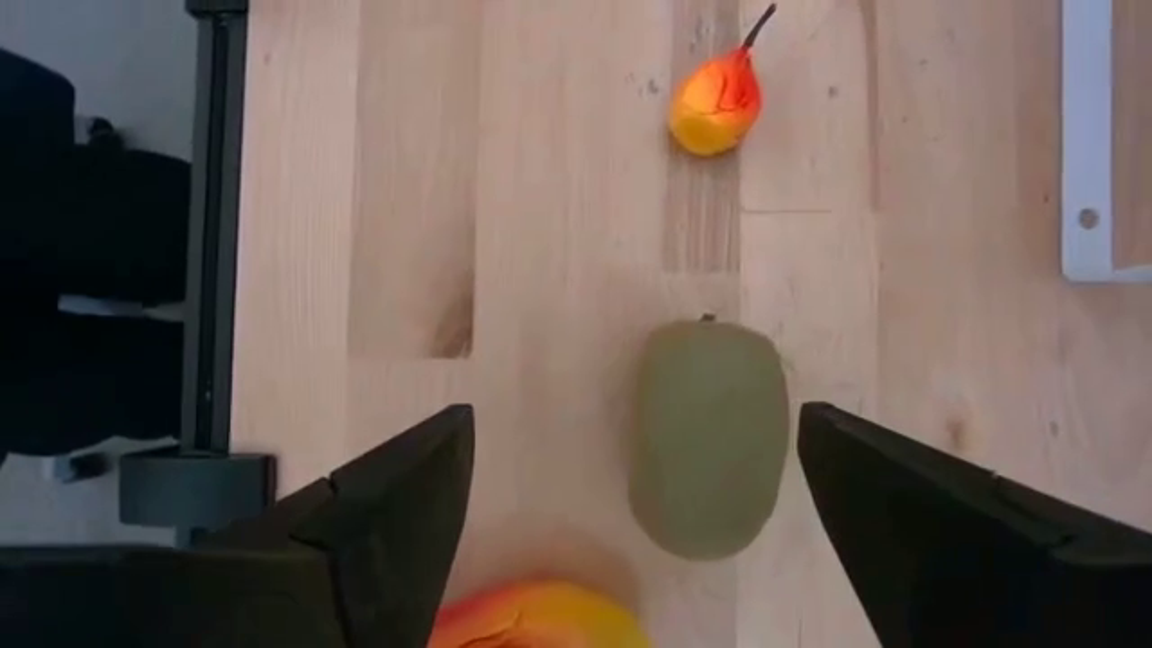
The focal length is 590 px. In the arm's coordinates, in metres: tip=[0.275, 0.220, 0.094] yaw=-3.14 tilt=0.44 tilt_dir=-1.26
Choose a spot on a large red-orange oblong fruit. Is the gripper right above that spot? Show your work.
Large red-orange oblong fruit: pixel (546, 612)
Going straight down, the gripper lands at: (644, 407)
Offset right in the picture ≈ -0.029 m
Offset up in the picture ≈ -0.062 m
Picture right, in the arm's axes = (cos(yaw), sin(yaw)) = (cos(-3.14), sin(-3.14)) = (-1.000, -0.002)
Picture up, in the arm's axes = (-sin(yaw), cos(yaw)) = (0.002, -1.000)
Move = offset right · picture right + offset up · picture up = -0.029 · (-1.000, -0.002) + (-0.062) · (0.002, -1.000) = (0.029, 0.062) m
New position = tip + move = (0.275, 0.220) + (0.029, 0.062) = (0.304, 0.282) m
Length of the move = √(0.029² + 0.062²) = 0.068 m
Lined up (within 0.02 m)? 0.068 ≥ 0.02, so no
